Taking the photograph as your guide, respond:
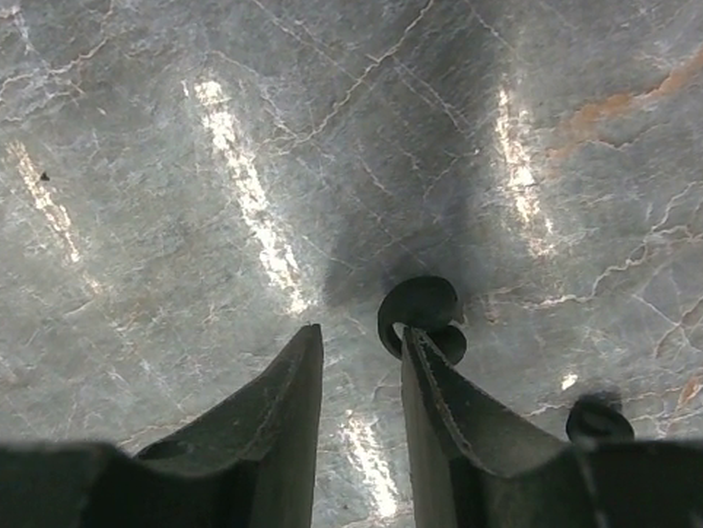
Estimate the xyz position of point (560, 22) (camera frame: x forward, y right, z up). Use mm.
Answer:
(121, 45, 52)

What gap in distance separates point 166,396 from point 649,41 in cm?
16.7

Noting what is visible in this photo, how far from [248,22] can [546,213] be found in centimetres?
8.4

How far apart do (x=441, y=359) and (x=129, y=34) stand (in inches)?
4.04

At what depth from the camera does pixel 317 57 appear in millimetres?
131

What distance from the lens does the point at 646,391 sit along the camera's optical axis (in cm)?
16.4

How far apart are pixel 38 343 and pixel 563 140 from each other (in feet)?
0.541

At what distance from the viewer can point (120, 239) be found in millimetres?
160

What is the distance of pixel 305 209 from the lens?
14.9cm

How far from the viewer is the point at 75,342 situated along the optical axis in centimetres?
17.9

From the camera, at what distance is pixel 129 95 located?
5.51 inches

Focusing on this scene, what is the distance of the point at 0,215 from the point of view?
0.525ft

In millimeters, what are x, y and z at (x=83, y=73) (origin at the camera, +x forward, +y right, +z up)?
(139, -65, 46)

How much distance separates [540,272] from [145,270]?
0.359 feet

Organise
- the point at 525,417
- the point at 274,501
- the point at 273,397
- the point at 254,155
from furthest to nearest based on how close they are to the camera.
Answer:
the point at 525,417
the point at 254,155
the point at 273,397
the point at 274,501

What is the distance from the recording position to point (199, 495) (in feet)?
0.144

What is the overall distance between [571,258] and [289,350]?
76mm

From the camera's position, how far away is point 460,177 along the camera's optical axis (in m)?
0.140

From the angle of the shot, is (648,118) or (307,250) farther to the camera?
(307,250)

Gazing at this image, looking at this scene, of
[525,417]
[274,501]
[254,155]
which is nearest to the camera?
[274,501]

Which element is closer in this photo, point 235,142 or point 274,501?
point 274,501

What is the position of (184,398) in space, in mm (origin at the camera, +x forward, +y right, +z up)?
(185, -54, -43)

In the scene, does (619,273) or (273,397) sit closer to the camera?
(273,397)
